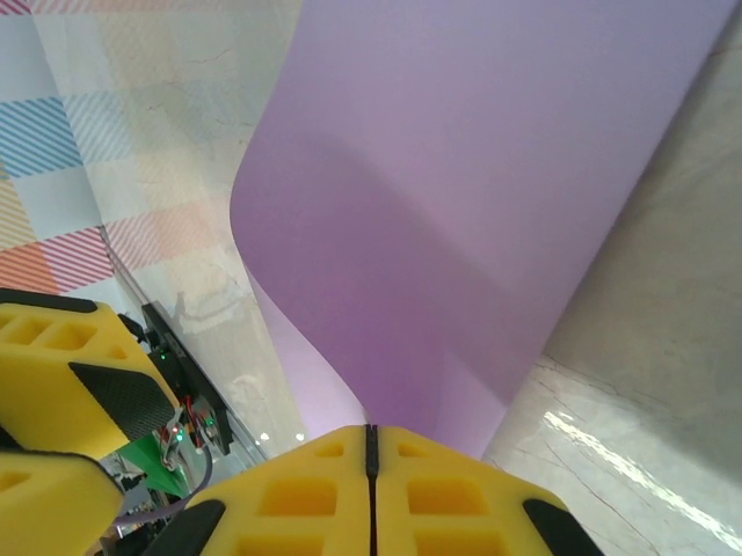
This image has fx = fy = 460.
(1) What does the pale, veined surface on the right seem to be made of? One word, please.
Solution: Marble
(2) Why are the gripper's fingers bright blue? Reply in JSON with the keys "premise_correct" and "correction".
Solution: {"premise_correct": false, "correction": "The gripper's fingers are yellow with black parts, not blue."}
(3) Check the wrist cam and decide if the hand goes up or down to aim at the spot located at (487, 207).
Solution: Go up to aim at the spot located at (487, 207).
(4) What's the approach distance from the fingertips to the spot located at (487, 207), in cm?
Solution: It's 2.7 centimetres.
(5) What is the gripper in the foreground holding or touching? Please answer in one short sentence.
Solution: It seems to be pinching the edge of a purple sheet that looks like paper.
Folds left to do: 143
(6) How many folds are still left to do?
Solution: 143 folds
